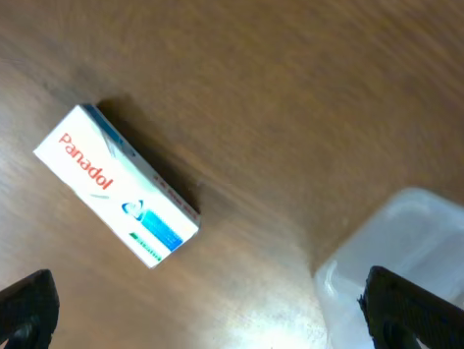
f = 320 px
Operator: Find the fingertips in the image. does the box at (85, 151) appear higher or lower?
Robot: higher
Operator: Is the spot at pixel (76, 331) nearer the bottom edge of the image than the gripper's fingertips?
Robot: yes
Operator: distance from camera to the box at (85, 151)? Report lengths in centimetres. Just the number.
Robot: 22.0
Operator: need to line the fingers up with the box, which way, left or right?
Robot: left
